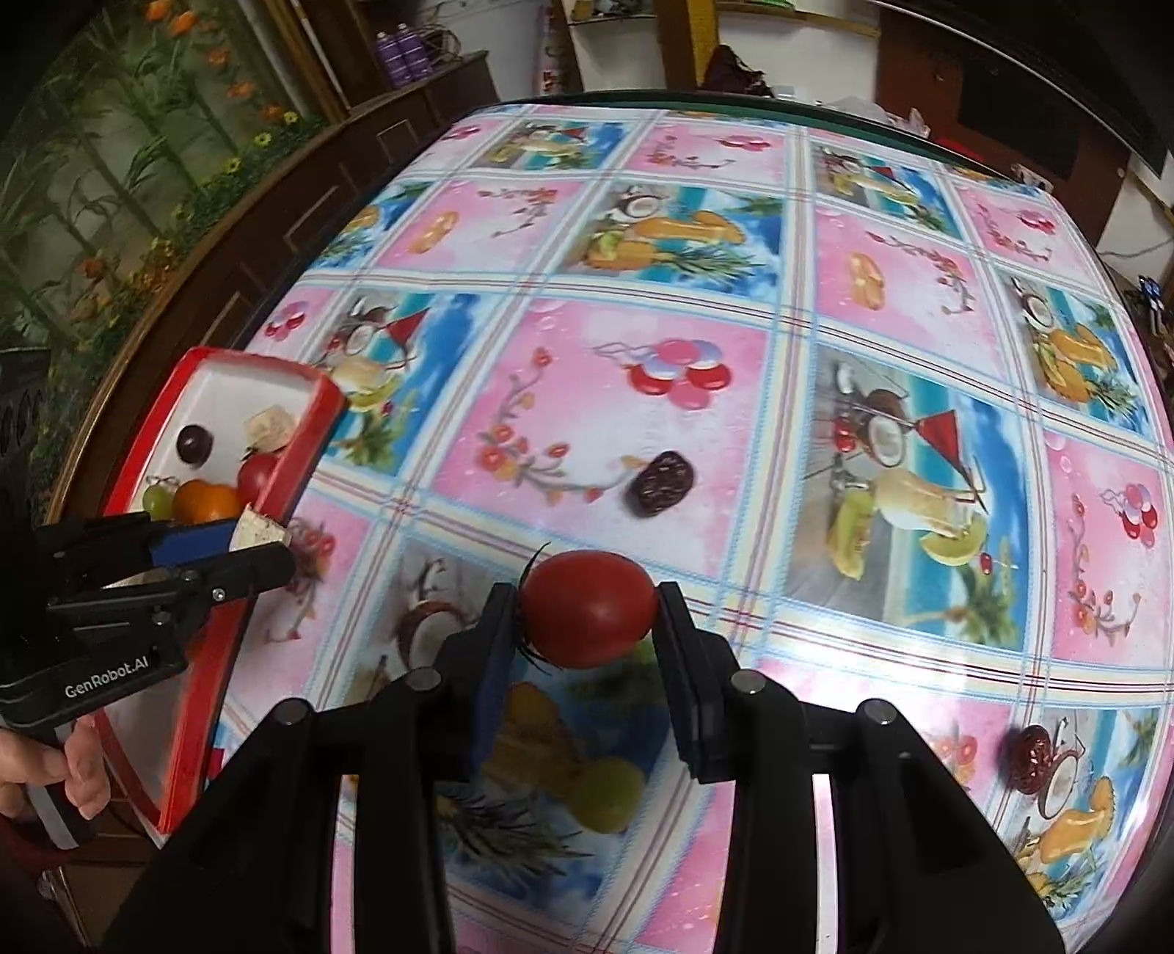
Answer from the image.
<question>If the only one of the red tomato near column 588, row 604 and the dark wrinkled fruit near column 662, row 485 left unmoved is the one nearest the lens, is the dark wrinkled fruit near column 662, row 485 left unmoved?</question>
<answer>no</answer>
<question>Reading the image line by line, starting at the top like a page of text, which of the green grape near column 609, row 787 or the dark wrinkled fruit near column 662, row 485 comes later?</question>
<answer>the green grape</answer>
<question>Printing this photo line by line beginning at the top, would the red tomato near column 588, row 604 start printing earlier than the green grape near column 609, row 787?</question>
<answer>yes</answer>
